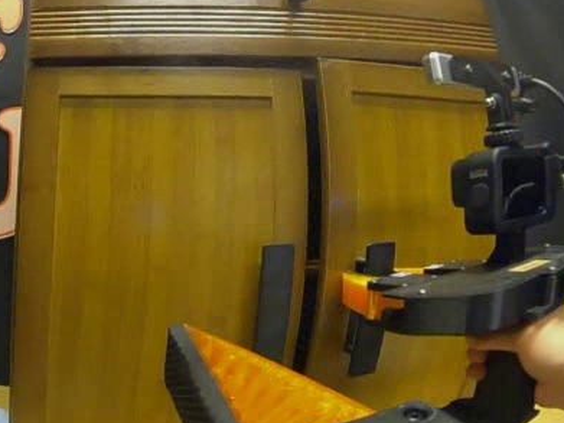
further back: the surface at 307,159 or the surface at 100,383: the surface at 307,159
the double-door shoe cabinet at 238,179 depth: 44.2 centimetres
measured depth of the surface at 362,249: 44.9 centimetres
